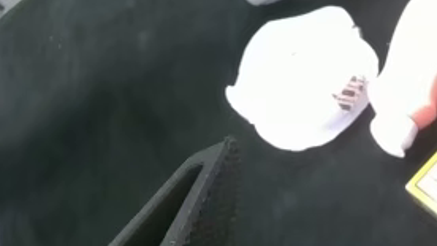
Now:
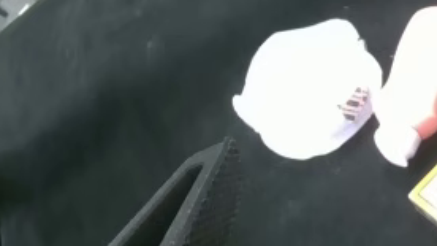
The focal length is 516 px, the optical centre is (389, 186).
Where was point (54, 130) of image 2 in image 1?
[47, 124]
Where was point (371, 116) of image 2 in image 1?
[367, 106]
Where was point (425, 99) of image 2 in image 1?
[421, 87]
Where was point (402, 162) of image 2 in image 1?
[399, 152]
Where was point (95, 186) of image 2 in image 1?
[89, 180]
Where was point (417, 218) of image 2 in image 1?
[414, 209]
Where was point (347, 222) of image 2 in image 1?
[343, 215]
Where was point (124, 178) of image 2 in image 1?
[118, 172]
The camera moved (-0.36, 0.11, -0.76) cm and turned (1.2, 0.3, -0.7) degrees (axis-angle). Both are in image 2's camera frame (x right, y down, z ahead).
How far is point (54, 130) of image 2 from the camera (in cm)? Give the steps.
Match in image 1: (47, 124)
Lens distortion: small
With the camera's turn undone = (47, 124) rotated by (-1.2, -0.3, 0.7) degrees = (45, 131)
Shift in x = 45 - 54 = -9 px, too small to triangulate
Depth by eye ≈ 51.3 cm
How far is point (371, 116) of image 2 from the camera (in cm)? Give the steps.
Match in image 1: (367, 106)
Lens distortion: small
With the camera's turn undone = (367, 106) rotated by (-1.2, -0.3, 0.7) degrees = (365, 117)
Shift in x = 365 - 371 = -6 px, too small to triangulate
Depth by eye ≈ 36.7 cm
